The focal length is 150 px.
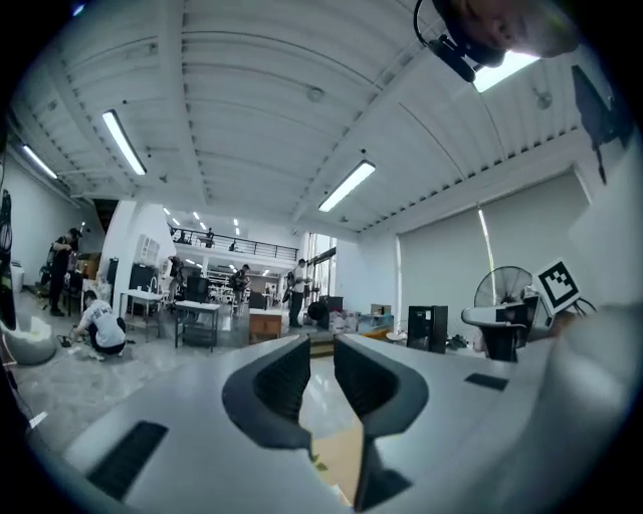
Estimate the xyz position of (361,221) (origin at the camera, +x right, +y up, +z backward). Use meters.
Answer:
(0.993, 0.915, -3.626)

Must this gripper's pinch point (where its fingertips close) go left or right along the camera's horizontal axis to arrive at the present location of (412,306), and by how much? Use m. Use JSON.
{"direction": "right", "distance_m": 1.239}

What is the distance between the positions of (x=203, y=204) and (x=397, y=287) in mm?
4469

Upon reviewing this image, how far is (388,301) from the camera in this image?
312.9cm

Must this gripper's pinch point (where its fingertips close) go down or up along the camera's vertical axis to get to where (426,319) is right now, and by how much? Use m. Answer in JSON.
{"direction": "down", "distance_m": 0.717}

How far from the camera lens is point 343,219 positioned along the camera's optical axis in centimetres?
282.9

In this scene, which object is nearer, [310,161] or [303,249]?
[310,161]

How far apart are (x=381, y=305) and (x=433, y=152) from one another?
295.5 centimetres

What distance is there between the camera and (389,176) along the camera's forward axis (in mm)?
2048

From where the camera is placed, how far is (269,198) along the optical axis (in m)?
2.834

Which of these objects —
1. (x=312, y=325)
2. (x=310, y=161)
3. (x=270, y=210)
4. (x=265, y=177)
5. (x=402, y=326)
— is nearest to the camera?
(x=310, y=161)

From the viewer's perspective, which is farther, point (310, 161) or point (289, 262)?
point (289, 262)

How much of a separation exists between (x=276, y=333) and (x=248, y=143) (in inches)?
121.02

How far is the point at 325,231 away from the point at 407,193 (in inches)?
82.49

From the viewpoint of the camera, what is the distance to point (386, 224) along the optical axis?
3.392 meters

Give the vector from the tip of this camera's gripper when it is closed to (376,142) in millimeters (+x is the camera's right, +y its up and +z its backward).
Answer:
(658, 1461, -1396)

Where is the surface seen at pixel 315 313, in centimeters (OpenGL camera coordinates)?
(-13.8, -150.7, -395.8)

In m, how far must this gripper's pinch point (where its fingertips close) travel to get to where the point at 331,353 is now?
3.118

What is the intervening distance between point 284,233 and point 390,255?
4.793 metres

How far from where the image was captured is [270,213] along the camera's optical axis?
10.695 ft

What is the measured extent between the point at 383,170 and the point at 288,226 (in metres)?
2.344

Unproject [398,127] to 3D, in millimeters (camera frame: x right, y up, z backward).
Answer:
(859, 1452, -1264)

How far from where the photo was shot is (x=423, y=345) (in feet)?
5.047

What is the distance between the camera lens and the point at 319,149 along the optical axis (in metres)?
1.692

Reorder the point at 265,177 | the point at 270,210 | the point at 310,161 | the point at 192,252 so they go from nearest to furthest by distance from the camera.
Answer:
the point at 310,161 < the point at 265,177 < the point at 270,210 < the point at 192,252

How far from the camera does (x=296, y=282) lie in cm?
392.9

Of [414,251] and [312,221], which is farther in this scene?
[312,221]
